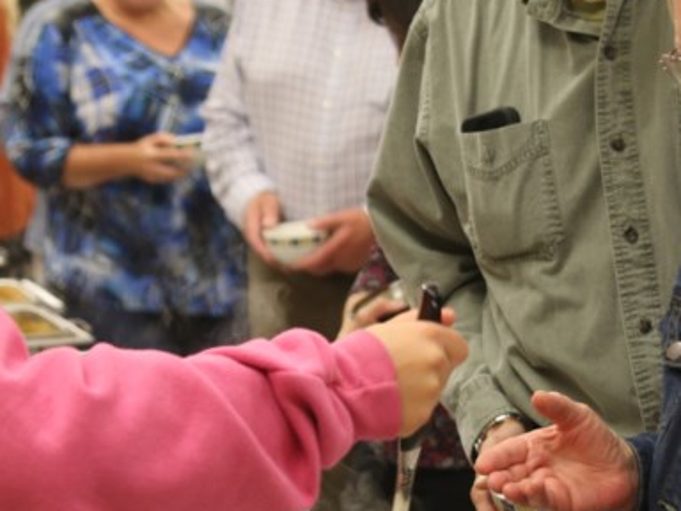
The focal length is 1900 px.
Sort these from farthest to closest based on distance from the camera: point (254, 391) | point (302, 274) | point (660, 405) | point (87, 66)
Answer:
point (87, 66) > point (302, 274) > point (660, 405) > point (254, 391)

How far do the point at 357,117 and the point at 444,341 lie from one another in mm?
2277

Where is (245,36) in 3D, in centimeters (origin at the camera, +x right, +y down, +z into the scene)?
(-19, -43, 372)

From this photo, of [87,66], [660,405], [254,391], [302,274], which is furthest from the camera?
[87,66]

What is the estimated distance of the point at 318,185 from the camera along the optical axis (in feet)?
11.6

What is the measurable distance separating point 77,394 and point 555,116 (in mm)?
1109

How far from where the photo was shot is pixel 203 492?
113cm

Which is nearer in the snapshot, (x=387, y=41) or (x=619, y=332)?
(x=619, y=332)

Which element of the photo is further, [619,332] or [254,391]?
[619,332]

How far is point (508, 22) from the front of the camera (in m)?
2.18

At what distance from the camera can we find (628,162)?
206cm

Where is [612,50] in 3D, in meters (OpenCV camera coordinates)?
(0.29, -0.22, 2.07)

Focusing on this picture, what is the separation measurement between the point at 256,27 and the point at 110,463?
8.77ft

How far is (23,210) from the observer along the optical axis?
210 inches

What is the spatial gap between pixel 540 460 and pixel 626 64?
0.52 m

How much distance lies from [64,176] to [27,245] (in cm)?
119

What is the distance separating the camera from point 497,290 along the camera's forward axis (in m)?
2.17

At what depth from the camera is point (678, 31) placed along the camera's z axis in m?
1.55

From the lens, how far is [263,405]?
1.16m

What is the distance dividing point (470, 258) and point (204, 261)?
1885mm

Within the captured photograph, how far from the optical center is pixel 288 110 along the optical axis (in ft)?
11.8

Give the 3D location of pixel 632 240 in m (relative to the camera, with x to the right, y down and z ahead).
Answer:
(0.31, -0.02, 2.05)
